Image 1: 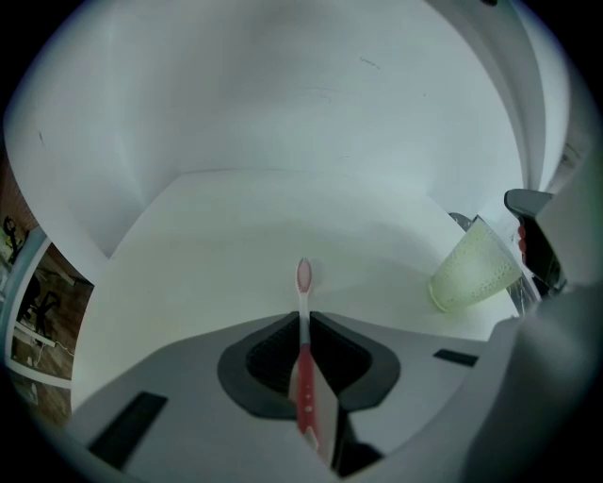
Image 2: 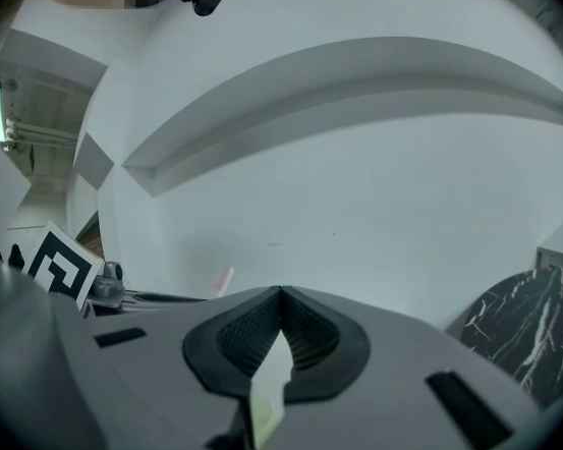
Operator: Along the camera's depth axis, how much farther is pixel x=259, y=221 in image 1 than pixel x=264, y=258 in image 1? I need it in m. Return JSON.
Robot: {"estimate_m": 0.037}
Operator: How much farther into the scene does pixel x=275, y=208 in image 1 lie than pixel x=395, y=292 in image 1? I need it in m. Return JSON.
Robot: {"estimate_m": 0.069}
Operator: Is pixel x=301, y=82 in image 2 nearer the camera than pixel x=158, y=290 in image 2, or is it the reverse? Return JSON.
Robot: {"estimate": "pixel x=301, y=82 in image 2"}
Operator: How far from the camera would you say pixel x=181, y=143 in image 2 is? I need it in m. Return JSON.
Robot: {"estimate_m": 0.484}
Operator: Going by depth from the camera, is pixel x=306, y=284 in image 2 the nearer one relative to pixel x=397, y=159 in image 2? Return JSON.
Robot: {"estimate": false}
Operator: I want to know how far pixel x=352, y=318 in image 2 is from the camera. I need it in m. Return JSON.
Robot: {"estimate_m": 0.066}
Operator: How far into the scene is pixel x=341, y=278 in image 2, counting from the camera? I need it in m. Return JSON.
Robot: {"estimate_m": 0.414}
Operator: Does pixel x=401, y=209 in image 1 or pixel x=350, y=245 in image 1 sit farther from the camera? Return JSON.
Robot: {"estimate": "pixel x=401, y=209 in image 1"}
